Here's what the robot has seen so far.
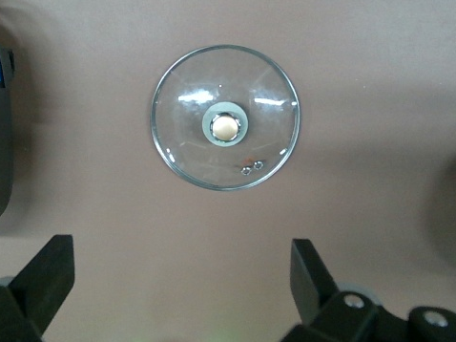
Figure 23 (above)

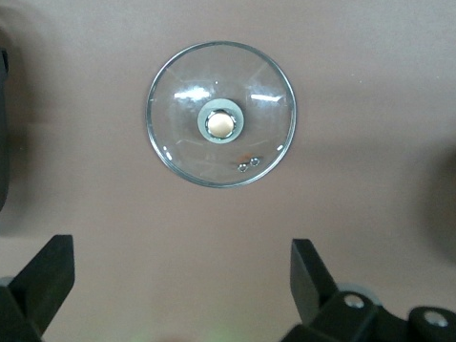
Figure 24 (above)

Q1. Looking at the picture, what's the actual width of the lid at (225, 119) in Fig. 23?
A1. About 23.9 cm.

